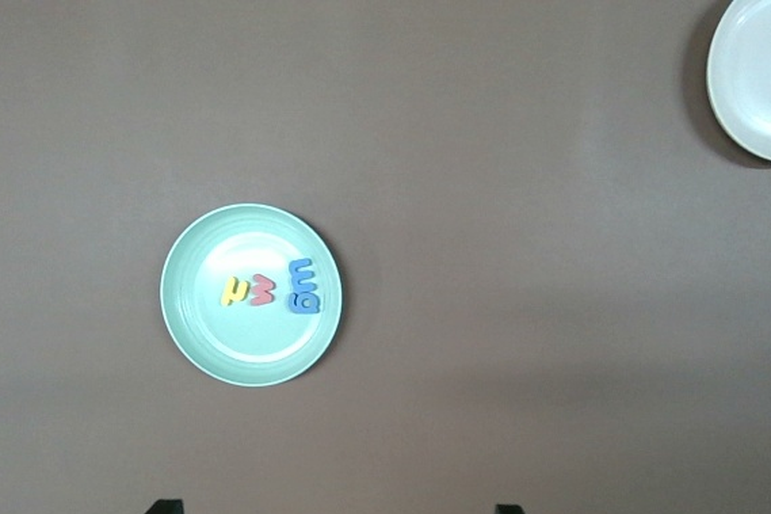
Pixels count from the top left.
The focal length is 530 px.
What's the 3D distance the cream plate located at (748, 82) to the green plate located at (212, 339) in inches? Digits only.
25.1

The green plate located at (212, 339) width in inches? Digits only.
7.9

From where this photo was taken, how far away is the green plate located at (212, 339) in inches? Digits only.
23.5

